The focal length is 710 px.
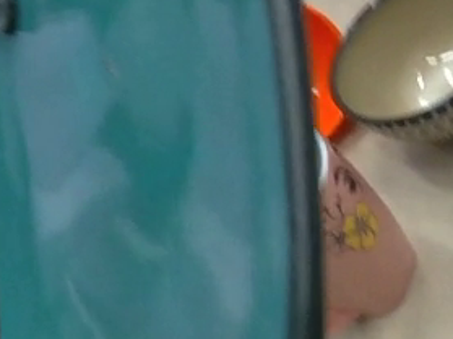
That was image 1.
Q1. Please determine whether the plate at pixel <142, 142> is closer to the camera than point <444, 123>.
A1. yes

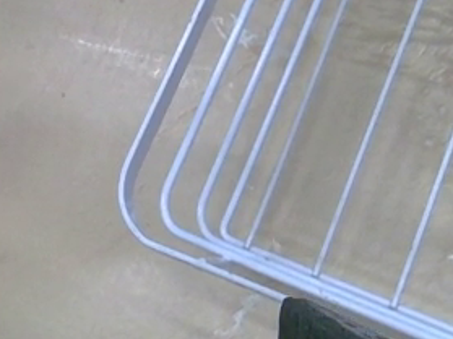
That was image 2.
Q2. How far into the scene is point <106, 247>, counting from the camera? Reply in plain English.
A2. As far as I can tell, point <106, 247> is 0.338 m from the camera.

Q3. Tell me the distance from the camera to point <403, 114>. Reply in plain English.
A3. The photo places point <403, 114> at a depth of 0.332 m.

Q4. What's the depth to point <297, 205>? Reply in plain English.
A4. The z-distance from the camera to point <297, 205> is 0.329 m.

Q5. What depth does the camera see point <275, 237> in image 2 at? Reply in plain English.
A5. The z-distance from the camera to point <275, 237> in image 2 is 0.327 m.

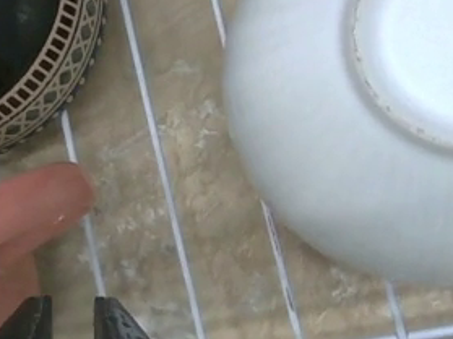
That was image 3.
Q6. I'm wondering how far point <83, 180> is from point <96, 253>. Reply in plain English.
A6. Measured point to point, point <96, 253> and point <83, 180> are 0.071 m apart.

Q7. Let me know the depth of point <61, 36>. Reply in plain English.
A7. Point <61, 36> sits 0.209 m from the camera.

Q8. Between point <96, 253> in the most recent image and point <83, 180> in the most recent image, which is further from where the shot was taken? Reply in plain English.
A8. When point <83, 180> in the most recent image and point <96, 253> in the most recent image are compared by camera distance, the farther is point <96, 253> in the most recent image.

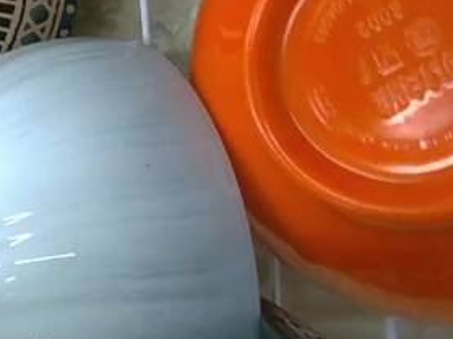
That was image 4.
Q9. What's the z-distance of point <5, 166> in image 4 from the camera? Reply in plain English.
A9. The distance between the lens and point <5, 166> in image 4 is 0.115 m.

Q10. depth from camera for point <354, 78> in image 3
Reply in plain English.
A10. As far as I can tell, point <354, 78> in image 3 is 0.169 m from the camera.

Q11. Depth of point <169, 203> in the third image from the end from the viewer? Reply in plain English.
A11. The z-distance from the camera to point <169, 203> in the third image from the end is 0.339 m.

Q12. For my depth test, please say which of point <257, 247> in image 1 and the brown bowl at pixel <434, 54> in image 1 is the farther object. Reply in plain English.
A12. Seen from the camera, of point <257, 247> in image 1 and the brown bowl at pixel <434, 54> in image 1 the further one is the brown bowl at pixel <434, 54> in image 1.

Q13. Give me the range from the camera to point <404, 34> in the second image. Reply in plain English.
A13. Point <404, 34> in the second image sits 0.341 m from the camera.

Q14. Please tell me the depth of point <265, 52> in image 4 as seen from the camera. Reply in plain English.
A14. Along the camera's viewing axis, point <265, 52> in image 4 is 0.128 m out.

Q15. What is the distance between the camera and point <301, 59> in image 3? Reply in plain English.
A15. Looking through the camera, point <301, 59> in image 3 is about 0.179 m away.

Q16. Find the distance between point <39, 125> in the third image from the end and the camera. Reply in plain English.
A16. Relative to the camera, point <39, 125> in the third image from the end sits at a depth of 0.361 m.

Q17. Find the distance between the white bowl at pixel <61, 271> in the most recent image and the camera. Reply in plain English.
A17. The distance from the camera to the white bowl at pixel <61, 271> in the most recent image comes out to 0.111 m.

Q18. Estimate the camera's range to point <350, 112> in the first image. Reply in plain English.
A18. The distance from the camera to point <350, 112> in the first image is 0.430 m.

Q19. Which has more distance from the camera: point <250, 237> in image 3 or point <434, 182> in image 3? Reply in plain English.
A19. Seen from the camera, of point <434, 182> in image 3 and point <250, 237> in image 3 the further one is point <250, 237> in image 3.

